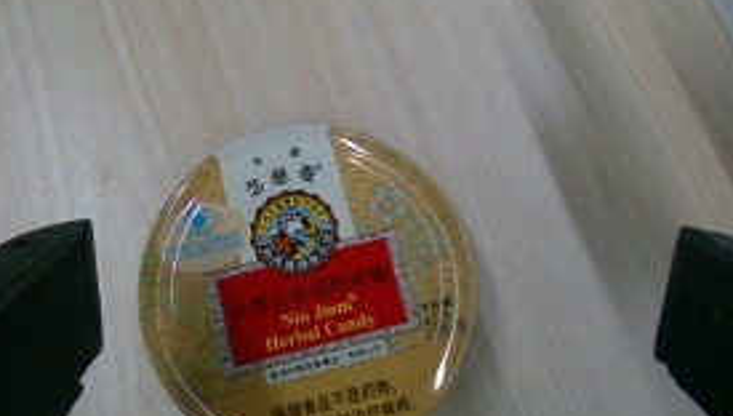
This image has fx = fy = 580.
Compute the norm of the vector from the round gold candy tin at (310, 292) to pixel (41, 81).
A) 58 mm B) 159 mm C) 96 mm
C
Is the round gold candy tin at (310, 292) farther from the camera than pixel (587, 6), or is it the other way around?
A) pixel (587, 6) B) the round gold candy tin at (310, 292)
A
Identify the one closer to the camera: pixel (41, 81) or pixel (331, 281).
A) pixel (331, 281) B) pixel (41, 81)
A
